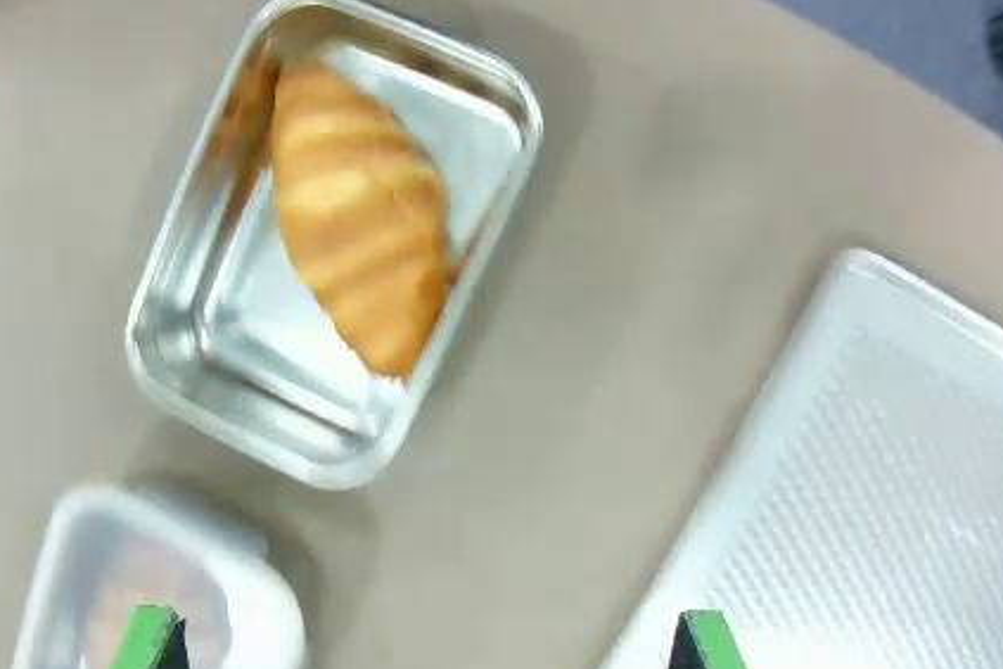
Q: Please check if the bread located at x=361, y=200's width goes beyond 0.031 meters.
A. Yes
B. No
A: A
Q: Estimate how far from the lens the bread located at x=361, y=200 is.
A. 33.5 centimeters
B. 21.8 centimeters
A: A
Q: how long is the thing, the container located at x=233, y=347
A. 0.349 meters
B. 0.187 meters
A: B
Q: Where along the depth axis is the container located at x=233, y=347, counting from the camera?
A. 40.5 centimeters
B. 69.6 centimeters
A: A
